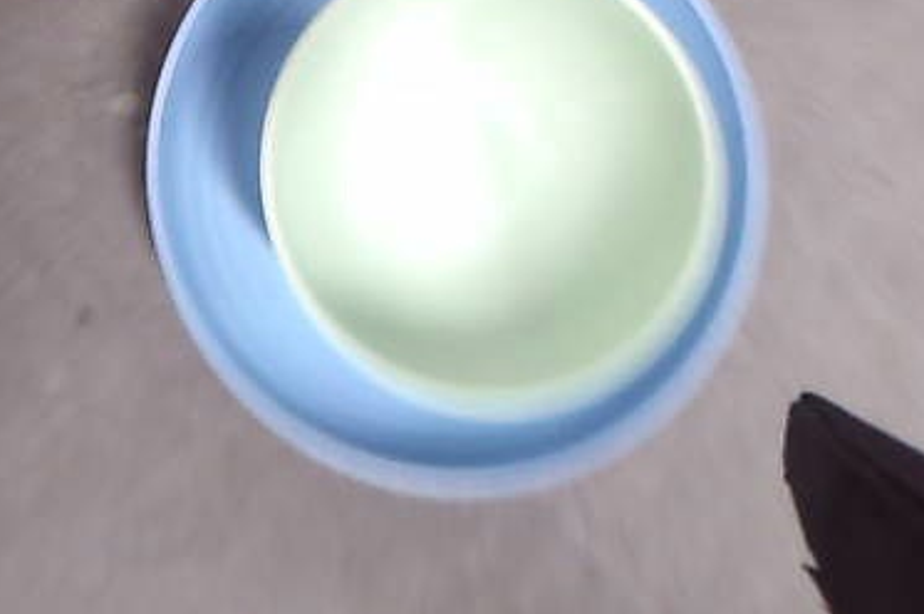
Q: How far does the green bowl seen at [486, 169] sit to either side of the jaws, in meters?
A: Right: 0.036 meters.
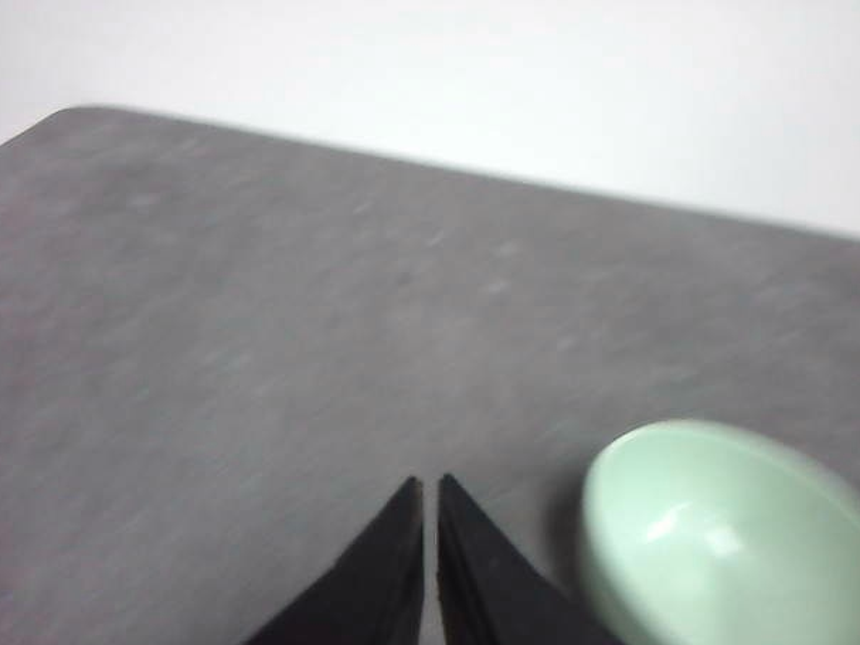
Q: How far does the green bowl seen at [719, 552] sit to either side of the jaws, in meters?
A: Right: 0.137 meters.
